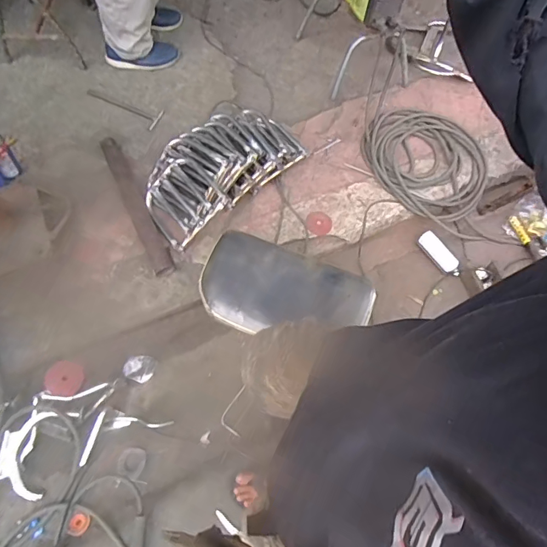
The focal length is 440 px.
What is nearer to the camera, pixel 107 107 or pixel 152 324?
pixel 152 324

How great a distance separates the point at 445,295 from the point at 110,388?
1117mm

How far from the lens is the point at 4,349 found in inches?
47.27

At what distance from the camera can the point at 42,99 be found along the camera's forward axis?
1.485m

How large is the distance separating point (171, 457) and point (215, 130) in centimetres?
98.7

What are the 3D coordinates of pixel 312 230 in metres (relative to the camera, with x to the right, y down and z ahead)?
(0.127, -0.139, 1.412)

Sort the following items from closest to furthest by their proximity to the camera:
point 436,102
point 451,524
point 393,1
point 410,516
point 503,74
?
point 451,524 → point 410,516 → point 503,74 → point 393,1 → point 436,102

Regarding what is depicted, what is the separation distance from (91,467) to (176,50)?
142.3cm

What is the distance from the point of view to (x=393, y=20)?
1427mm

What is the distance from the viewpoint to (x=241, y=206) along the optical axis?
1.402 meters

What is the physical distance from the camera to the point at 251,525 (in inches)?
28.06

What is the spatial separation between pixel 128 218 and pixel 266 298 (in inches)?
21.03

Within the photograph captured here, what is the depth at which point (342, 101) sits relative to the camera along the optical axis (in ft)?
5.552

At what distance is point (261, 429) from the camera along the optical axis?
4.242ft

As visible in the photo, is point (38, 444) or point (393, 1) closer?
point (38, 444)

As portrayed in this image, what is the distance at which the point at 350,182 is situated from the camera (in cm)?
149.2

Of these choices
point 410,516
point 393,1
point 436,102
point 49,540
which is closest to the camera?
point 410,516

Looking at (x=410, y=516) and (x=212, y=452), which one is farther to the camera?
(x=212, y=452)

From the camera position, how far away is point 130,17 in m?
1.404

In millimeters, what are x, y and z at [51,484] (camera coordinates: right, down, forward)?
(-595, 566, 1175)

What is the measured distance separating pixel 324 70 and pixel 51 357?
1397 mm

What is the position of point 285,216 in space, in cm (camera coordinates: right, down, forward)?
(3.8, -18.5, 141.5)

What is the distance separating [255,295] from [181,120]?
0.788 m
